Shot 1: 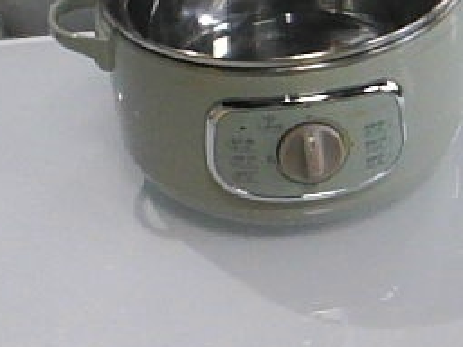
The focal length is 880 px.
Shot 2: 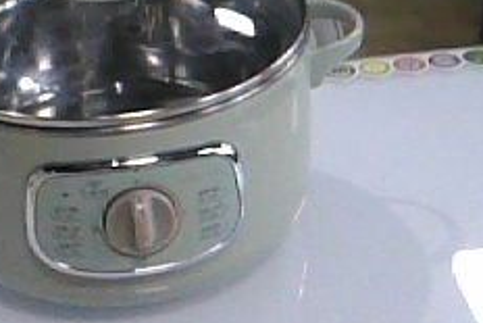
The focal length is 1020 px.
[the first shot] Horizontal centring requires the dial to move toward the left.
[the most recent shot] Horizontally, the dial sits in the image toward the left.
